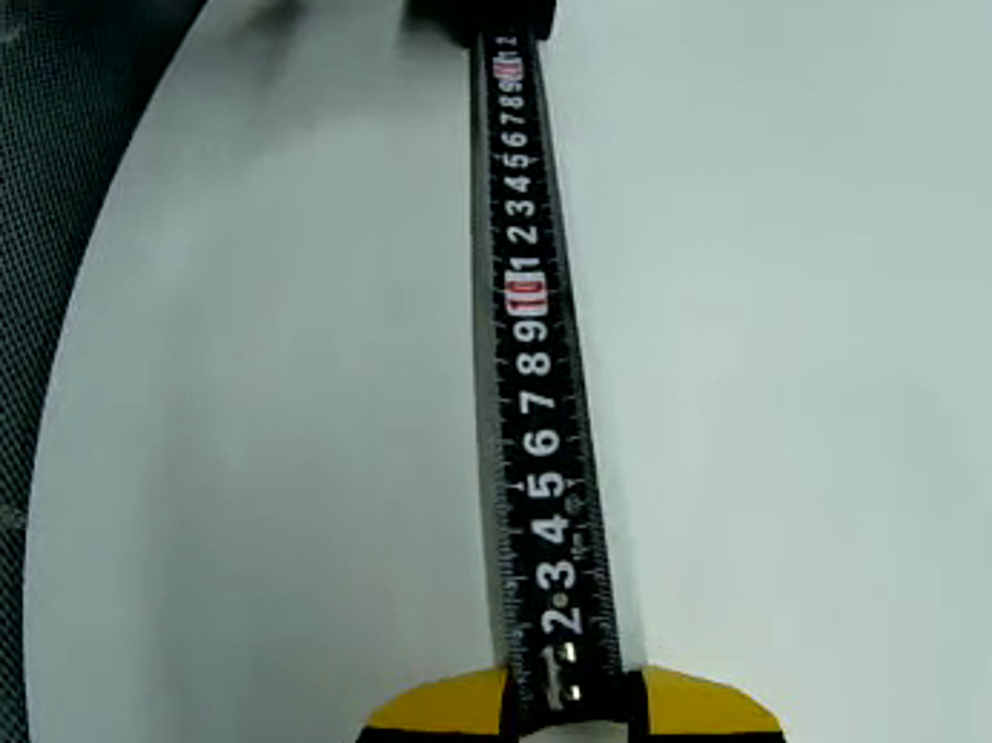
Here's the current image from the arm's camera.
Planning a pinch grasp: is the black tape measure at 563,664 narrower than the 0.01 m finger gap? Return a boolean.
False
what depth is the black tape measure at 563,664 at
105 mm.
